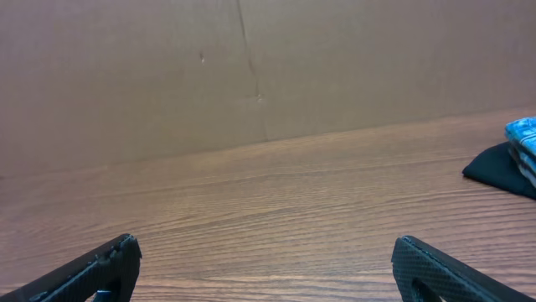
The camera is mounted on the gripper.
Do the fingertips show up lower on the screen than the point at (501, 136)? Yes.
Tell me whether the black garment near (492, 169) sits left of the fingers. no
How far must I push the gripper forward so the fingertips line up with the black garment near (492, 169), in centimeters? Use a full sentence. To be level with the black garment near (492, 169), the gripper must still advance 26.5 centimeters.
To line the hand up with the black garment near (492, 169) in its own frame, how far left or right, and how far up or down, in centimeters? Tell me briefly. Move 31.8 centimeters right and 11.1 centimeters down.
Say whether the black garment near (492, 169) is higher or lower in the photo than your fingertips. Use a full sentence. In the photo, the black garment near (492, 169) appears higher than the fingertips.
